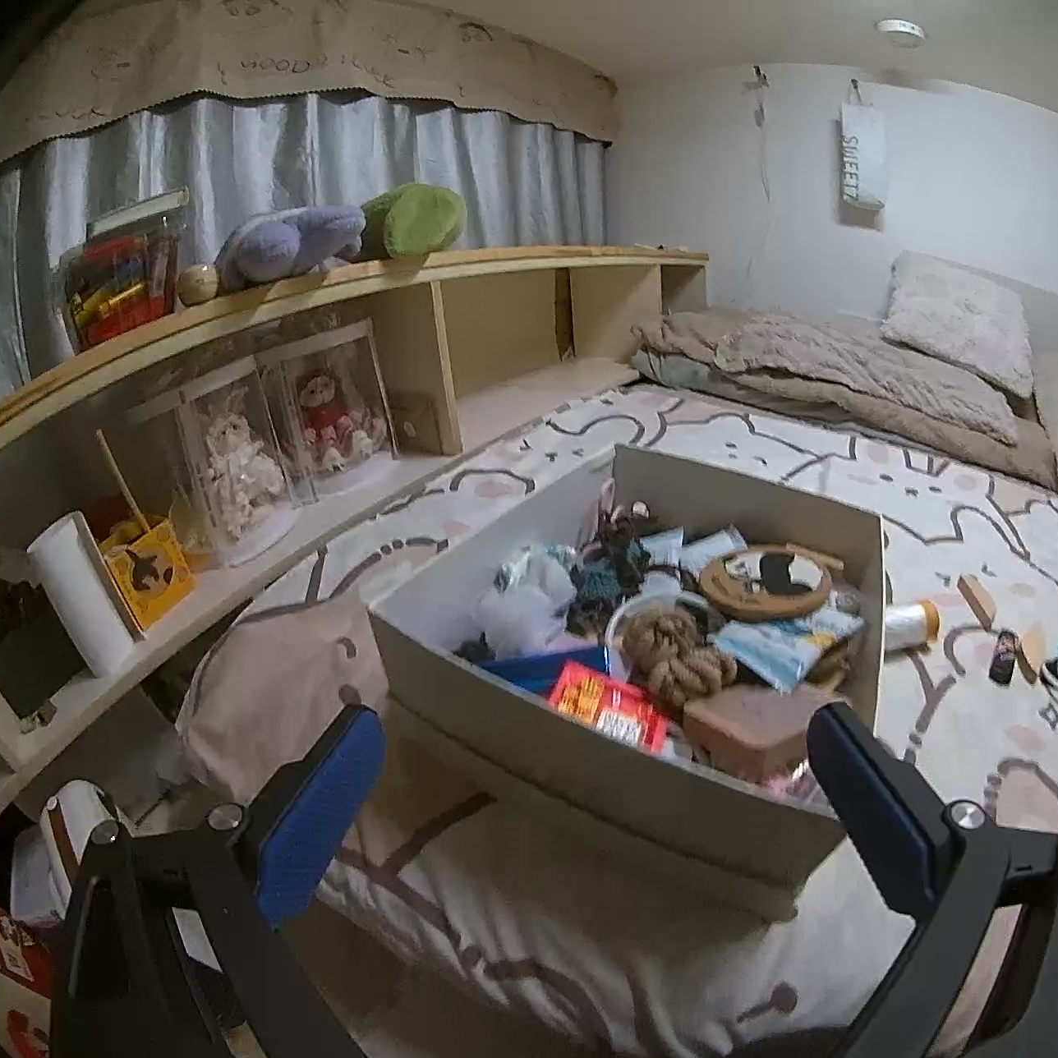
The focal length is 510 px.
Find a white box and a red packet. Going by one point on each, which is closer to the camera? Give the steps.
White box: at (736, 843), depth ~ 19.3 cm
Red packet: at (618, 710), depth ~ 26.5 cm
Depths: 19.3 < 26.5
Answer: white box
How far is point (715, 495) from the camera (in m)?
0.457
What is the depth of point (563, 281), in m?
1.151
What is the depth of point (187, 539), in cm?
44.7
